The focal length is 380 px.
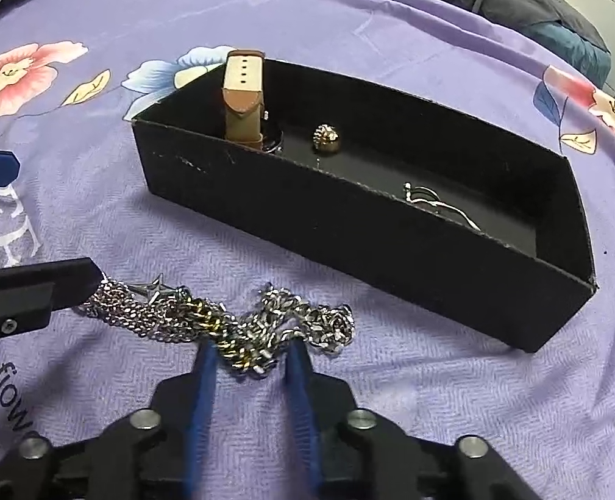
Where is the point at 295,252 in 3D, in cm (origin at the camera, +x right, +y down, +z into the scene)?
(-0.5, 0.1, 15.5)

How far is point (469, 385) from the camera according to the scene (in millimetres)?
121

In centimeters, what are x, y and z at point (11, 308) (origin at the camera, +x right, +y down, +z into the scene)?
(-7.6, 1.6, 7.5)

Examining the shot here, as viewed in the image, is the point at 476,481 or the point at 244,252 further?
the point at 244,252

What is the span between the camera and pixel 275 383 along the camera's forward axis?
118 mm

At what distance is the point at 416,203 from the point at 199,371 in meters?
0.135

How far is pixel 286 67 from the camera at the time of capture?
7.64 inches

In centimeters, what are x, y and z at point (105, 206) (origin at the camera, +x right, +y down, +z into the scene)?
(-9.7, -2.2, 16.3)

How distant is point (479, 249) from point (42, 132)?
25.2 centimetres

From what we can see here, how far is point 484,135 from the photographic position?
17.3cm

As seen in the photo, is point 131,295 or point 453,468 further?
point 131,295

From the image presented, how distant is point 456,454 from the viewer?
0.069 meters

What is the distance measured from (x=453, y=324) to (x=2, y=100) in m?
0.352

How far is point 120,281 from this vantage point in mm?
139

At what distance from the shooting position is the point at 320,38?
1.071ft

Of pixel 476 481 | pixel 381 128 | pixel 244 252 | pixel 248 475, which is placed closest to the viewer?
pixel 476 481

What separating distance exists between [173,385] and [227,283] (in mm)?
59

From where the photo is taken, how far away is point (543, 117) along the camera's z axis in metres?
0.274

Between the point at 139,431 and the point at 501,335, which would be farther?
the point at 501,335

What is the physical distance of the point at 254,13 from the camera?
36.1 centimetres

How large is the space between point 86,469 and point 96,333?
75 millimetres

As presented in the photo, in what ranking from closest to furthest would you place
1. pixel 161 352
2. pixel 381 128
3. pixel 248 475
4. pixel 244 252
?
1. pixel 248 475
2. pixel 161 352
3. pixel 244 252
4. pixel 381 128

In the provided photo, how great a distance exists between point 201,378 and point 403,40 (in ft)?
1.277
